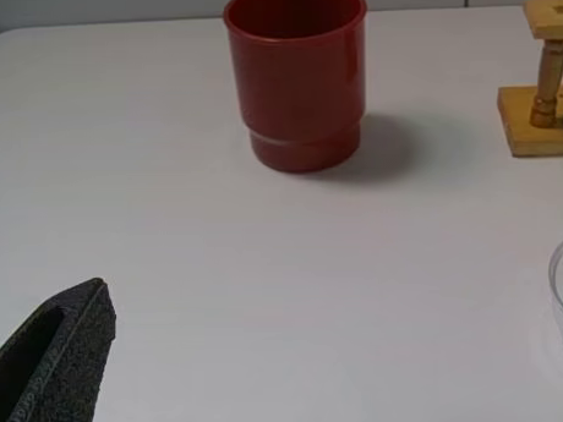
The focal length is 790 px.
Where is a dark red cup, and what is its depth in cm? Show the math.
Pixel: (293, 20)
Opposite edges: (235, 75), (364, 75)
Size in the image = 364 - 235 = 129 px
Physical size ≈ 7.4 cm
Depth = focal length * physical size / size in the image = 790 * 7.4 / 129 = 45.3 cm
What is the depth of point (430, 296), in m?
0.41
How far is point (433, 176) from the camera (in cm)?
48.2
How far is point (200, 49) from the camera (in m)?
0.60
